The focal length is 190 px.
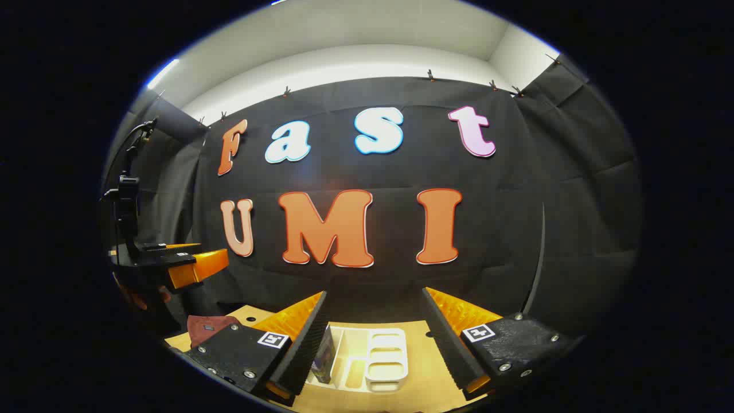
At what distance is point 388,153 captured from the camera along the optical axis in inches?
23.47

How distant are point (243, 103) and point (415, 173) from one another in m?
1.163

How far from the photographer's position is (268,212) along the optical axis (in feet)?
2.083

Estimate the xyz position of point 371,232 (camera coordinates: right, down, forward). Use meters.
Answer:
(0.011, 0.077, 0.586)

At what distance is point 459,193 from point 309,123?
67.2 centimetres

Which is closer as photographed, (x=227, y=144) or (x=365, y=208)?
(x=365, y=208)

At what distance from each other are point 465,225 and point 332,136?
2.004 feet

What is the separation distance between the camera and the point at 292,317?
9.3 cm

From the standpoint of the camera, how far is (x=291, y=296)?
0.660 meters

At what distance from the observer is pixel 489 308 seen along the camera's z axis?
576 mm

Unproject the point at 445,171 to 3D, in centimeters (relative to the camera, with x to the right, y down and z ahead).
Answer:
(26.0, -15.5, 56.6)

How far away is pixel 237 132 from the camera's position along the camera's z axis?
0.727 metres

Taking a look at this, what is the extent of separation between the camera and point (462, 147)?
0.561 metres

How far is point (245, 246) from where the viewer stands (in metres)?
0.659

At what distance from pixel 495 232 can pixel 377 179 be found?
19.09 inches

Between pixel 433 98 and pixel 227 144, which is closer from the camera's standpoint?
pixel 433 98

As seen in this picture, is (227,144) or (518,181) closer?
(518,181)
